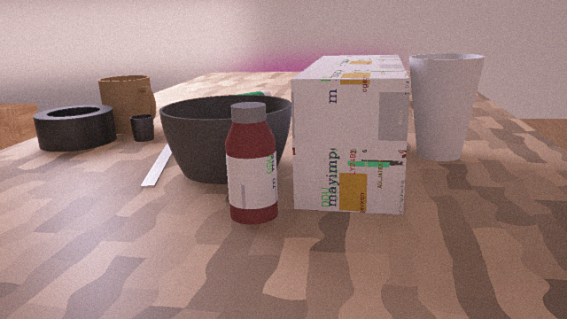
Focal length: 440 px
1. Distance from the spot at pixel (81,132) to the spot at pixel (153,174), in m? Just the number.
0.189
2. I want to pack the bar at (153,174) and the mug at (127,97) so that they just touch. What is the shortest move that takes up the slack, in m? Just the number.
0.095
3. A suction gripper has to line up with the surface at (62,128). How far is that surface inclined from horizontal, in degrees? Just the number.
90
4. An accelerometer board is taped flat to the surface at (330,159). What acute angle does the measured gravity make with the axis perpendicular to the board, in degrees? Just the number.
90
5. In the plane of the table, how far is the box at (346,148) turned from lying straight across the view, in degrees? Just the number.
79
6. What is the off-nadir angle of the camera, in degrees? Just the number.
72
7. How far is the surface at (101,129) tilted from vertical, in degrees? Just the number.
0
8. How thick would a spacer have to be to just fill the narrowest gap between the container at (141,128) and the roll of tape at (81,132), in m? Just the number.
0.029
